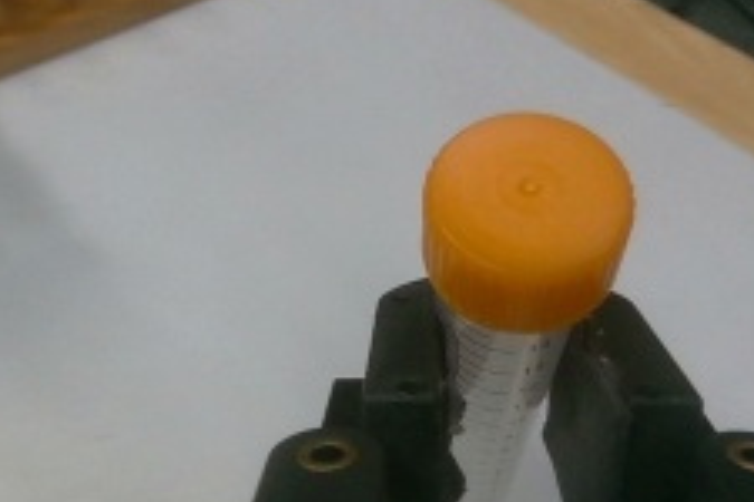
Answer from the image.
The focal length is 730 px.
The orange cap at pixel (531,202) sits 0.06 m from the camera.
